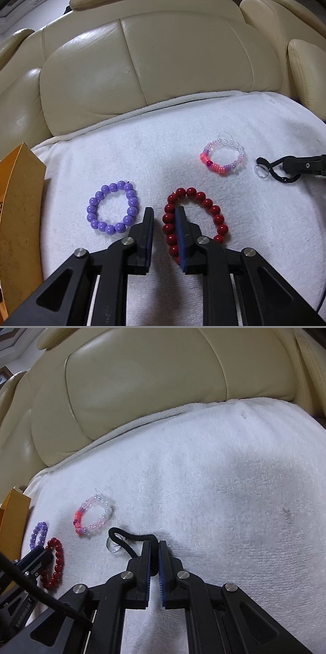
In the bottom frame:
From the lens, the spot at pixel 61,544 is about 15.8cm away.
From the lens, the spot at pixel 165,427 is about 21.3cm away.
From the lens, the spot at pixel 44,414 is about 26.8cm away.
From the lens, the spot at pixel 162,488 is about 15.2cm away.
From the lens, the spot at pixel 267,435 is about 13.8cm away.
